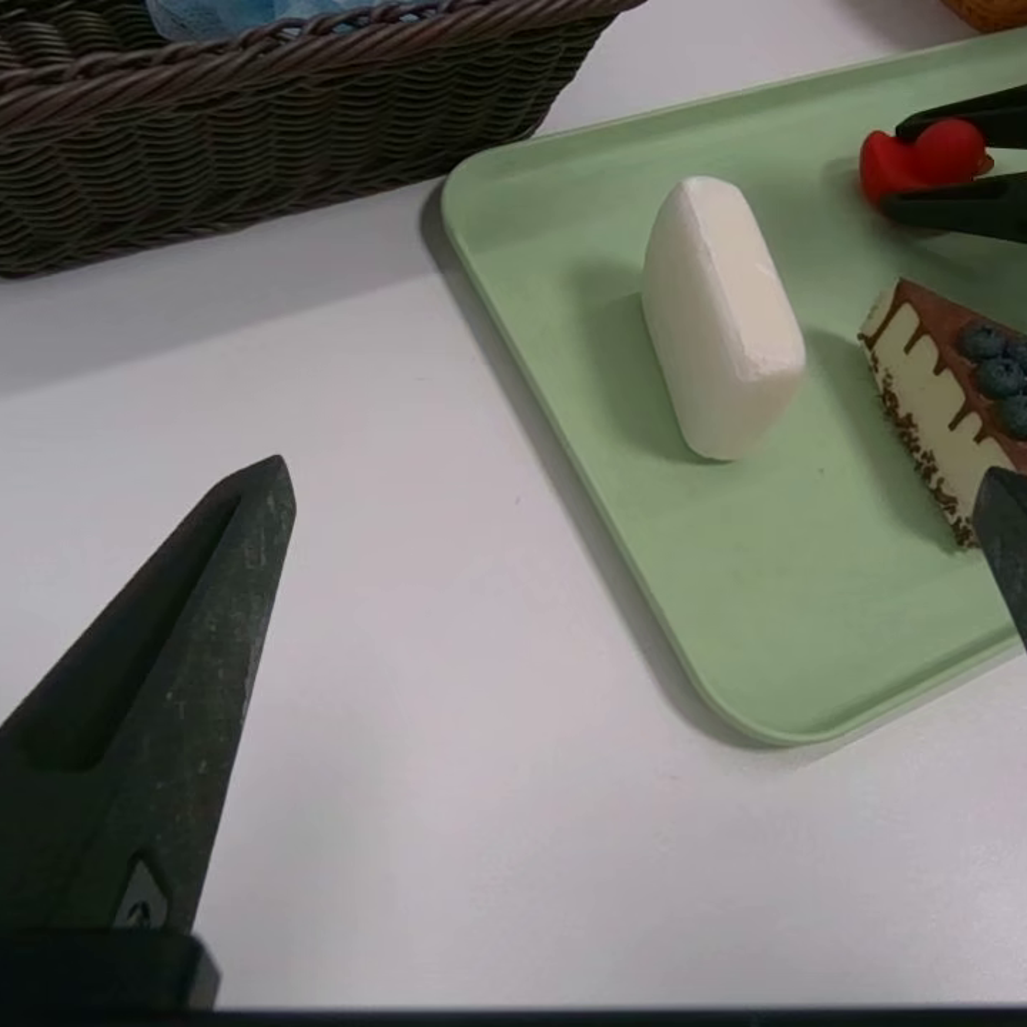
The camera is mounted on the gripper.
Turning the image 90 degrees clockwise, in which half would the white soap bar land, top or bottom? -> bottom
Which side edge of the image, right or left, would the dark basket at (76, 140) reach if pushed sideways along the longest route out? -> right
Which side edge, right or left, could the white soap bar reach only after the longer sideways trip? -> left
